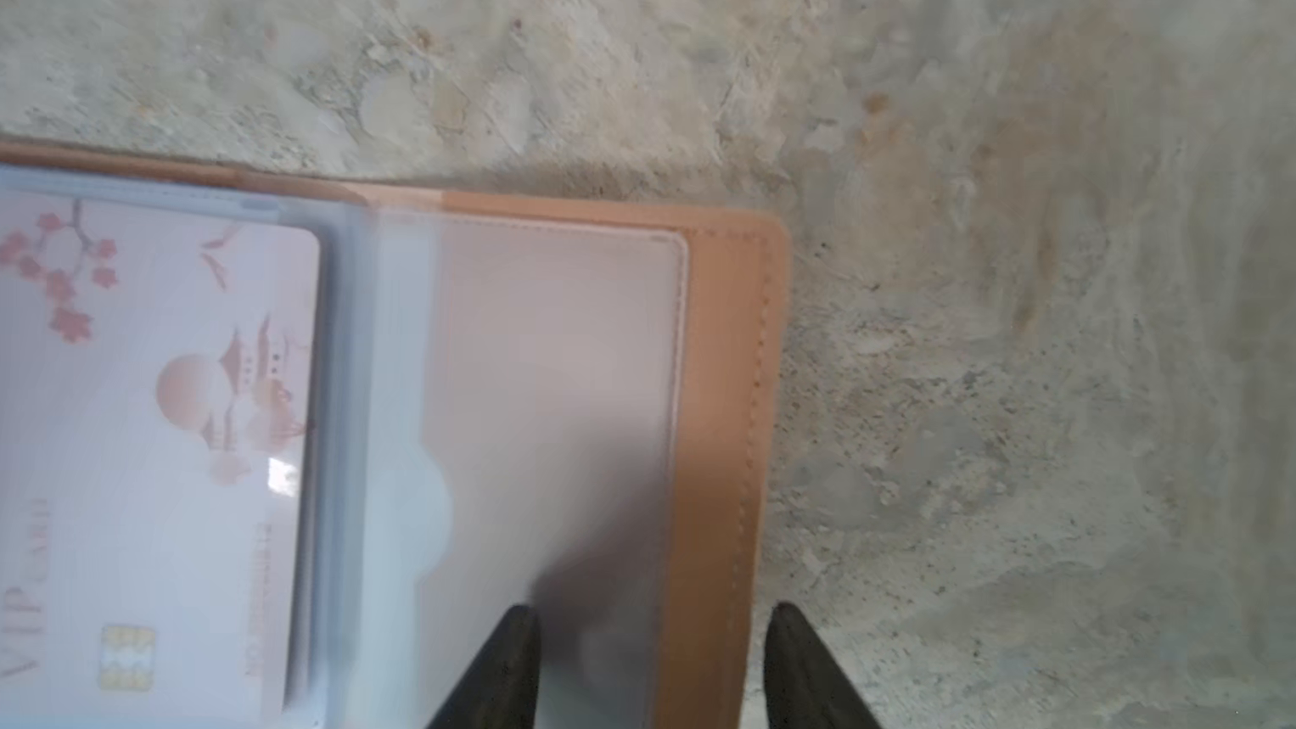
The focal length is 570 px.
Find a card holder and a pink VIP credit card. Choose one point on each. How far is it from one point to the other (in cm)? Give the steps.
Card holder: at (544, 370), depth ≈ 10.9 cm
Pink VIP credit card: at (142, 313), depth ≈ 9.6 cm
Gap in the image plane ≈ 6.6 cm
Depth gap = 10.9 - 9.6 = 1.3 cm
Straight-line distance = √(gap in the image plane² + depth gap²) = √(6.6² + 1.3²) = 6.7 cm
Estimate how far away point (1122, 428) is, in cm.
13.2
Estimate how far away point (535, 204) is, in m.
0.11
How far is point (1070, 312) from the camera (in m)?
0.13
